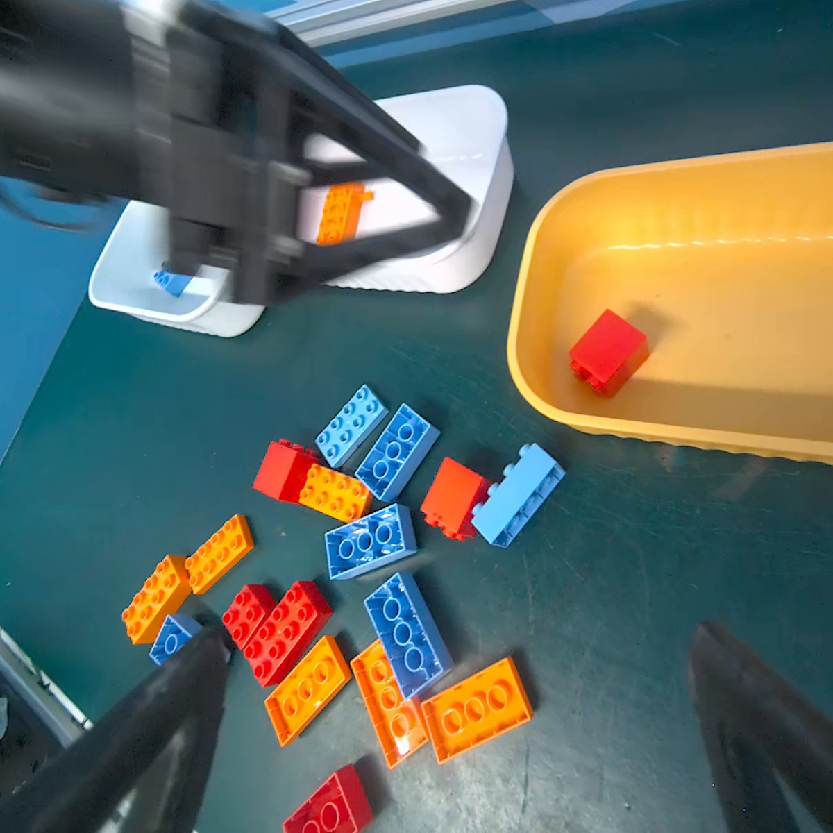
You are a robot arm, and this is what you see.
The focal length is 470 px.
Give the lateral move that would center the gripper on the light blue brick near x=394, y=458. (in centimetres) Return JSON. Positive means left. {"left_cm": 3.7}
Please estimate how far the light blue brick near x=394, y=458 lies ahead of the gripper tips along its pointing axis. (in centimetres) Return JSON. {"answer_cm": 24.1}
